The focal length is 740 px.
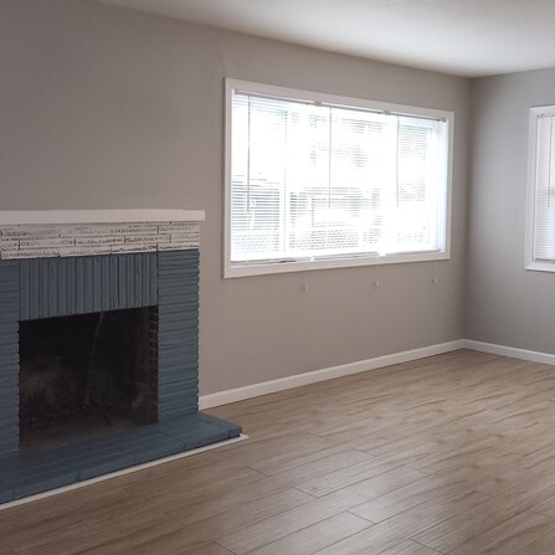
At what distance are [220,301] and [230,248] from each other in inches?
13.8

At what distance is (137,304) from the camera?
4.15 metres

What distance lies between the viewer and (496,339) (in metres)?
6.65

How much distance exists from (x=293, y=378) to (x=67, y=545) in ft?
8.58

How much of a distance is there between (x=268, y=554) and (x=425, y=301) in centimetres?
387

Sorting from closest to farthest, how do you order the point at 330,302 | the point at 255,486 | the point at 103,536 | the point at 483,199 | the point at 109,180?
the point at 103,536, the point at 255,486, the point at 109,180, the point at 330,302, the point at 483,199

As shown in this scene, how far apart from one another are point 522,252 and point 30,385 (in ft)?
13.9

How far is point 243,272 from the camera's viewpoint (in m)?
4.94

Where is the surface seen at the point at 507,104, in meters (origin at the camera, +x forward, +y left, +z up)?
(6.39, -2.01, 1.51)

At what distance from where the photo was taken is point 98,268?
3951 mm

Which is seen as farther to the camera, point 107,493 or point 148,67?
point 148,67

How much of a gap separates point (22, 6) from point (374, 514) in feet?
10.0

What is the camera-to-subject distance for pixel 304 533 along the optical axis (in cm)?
309

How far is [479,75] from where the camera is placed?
6.43 meters

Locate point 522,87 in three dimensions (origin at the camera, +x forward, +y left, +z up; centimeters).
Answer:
(626, -210, 163)

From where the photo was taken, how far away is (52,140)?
3.95m

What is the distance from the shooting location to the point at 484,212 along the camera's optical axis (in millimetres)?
6644

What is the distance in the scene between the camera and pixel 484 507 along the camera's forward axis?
3.39 meters

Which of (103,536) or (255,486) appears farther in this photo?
(255,486)

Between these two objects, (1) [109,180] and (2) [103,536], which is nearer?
(2) [103,536]

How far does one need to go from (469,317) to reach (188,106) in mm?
3576

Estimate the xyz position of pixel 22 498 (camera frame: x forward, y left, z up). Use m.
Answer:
(3.36, 1.15, -1.00)

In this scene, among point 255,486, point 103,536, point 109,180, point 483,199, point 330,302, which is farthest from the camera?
point 483,199
